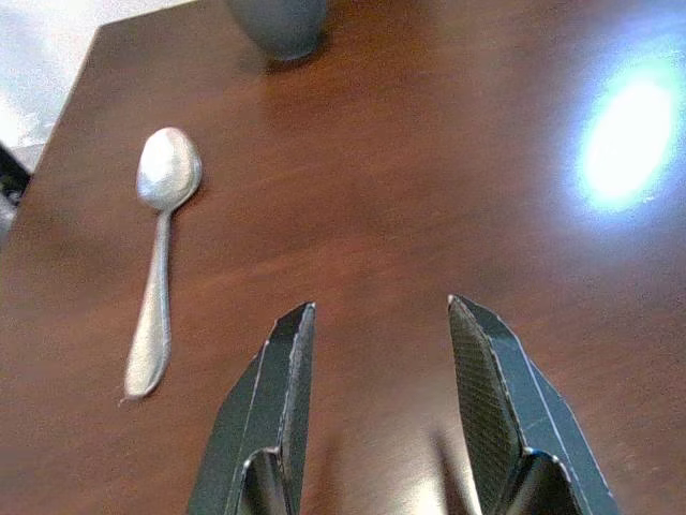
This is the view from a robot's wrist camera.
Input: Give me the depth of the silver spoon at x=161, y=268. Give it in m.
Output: Maybe 0.219 m.
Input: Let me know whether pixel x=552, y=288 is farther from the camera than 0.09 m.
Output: yes
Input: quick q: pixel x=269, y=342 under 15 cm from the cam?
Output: yes
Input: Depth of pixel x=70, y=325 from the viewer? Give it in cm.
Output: Estimated at 20.9 cm.
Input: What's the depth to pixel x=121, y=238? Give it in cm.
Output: Close to 24.1 cm.
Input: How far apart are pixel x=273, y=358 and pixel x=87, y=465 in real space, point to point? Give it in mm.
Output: It's about 133 mm.
